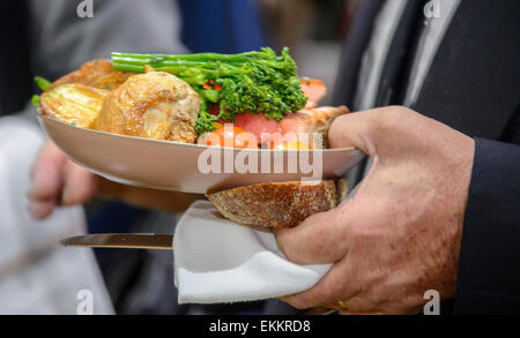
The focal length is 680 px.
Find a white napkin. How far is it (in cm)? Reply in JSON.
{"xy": [232, 261], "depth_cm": 48.2}
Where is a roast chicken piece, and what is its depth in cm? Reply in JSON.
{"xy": [151, 109], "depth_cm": 45.8}
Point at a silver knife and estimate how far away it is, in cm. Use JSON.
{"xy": [121, 241], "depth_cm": 49.9}
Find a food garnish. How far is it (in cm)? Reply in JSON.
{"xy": [230, 82], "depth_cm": 47.0}
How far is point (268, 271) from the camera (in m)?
0.474
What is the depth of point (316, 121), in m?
0.496
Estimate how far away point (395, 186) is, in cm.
46.3
